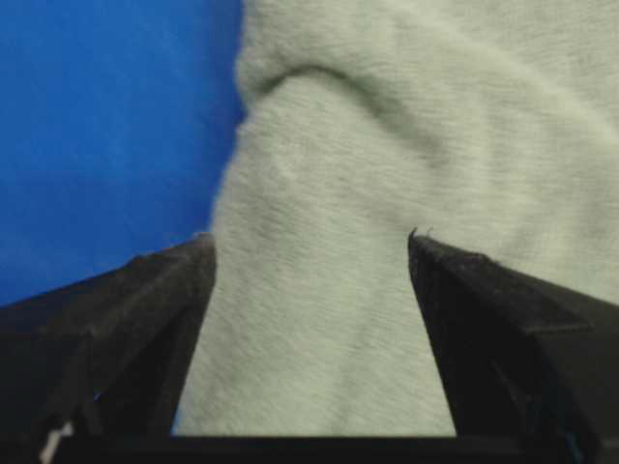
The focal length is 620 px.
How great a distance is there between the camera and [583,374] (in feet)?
0.291

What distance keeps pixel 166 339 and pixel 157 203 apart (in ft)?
0.270

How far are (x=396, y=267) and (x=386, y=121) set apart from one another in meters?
0.050

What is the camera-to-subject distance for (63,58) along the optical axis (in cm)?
21.4

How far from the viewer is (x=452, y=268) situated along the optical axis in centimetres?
13.1

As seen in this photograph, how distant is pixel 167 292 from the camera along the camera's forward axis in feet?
0.398

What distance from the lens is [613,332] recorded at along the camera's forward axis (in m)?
0.094

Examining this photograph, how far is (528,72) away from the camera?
0.701 ft

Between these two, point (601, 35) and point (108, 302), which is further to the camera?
point (601, 35)

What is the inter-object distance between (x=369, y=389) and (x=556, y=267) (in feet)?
0.246

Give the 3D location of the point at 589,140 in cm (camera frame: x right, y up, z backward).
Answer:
(9.9, 3.0, -20.9)

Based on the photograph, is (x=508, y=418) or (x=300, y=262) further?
(x=300, y=262)

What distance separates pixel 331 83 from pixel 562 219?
0.298 feet

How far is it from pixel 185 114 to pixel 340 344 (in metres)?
0.095

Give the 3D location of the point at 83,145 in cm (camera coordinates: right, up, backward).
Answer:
(-7.4, 2.9, -21.2)

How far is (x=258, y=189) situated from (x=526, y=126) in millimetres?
95

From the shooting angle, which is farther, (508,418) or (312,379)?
(312,379)

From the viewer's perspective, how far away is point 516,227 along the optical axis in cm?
20.9

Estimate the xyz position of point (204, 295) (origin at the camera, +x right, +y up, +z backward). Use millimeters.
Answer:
(-23, -17, -153)

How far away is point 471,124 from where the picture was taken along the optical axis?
21.3cm

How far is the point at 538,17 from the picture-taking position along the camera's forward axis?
21.5cm
